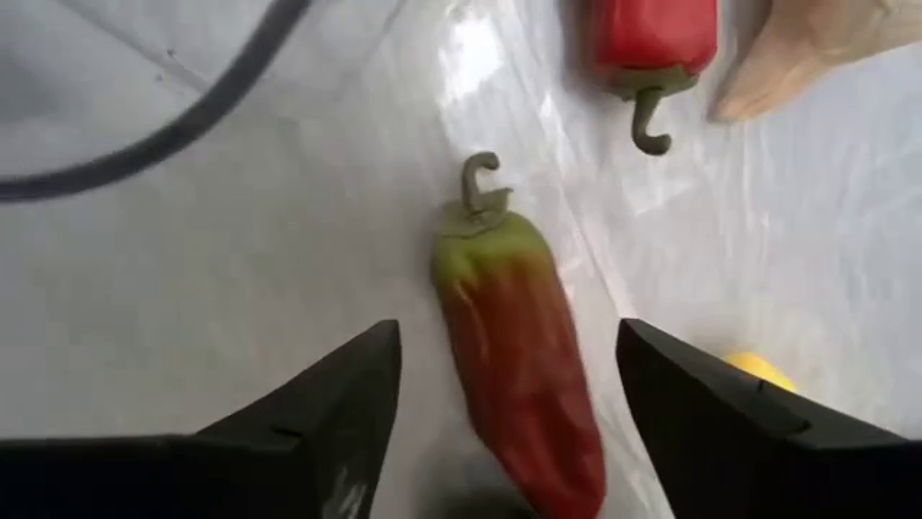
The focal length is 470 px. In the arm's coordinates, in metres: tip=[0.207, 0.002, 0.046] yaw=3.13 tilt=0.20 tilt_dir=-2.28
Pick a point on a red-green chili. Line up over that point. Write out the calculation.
Red-green chili: at (516, 361)
Where the gripper would land: (483, 300)
Offset right in the picture ≈ 0.011 m
Offset up in the picture ≈ -0.019 m
Picture right, in the arm's axes = (cos(yaw), sin(yaw)) = (cos(3.13), sin(3.13)) = (-1.000, 0.012)
Picture up, in the arm's axes = (-sin(yaw), cos(yaw)) = (-0.012, -1.000)
Move = offset right × picture right + offset up × picture up = 0.011 × (-1.000, 0.012) + (-0.019) × (-0.012, -1.000) = (-0.011, 0.019) m
Target = tip + move = (0.207, 0.002) + (-0.011, 0.019) = (0.196, 0.021) m
Length of the move = √((-0.011)² + 0.019²) = 0.022 m
Lined up before moving (within 0.02 m)? 0.022 ≥ 0.02, so no
